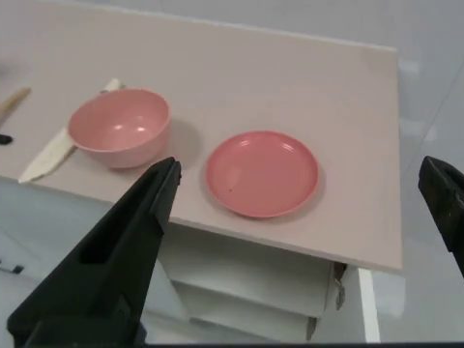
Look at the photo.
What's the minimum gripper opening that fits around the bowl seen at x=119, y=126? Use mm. 148 mm
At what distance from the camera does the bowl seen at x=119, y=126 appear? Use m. 0.528 m
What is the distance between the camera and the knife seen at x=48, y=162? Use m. 0.492 m
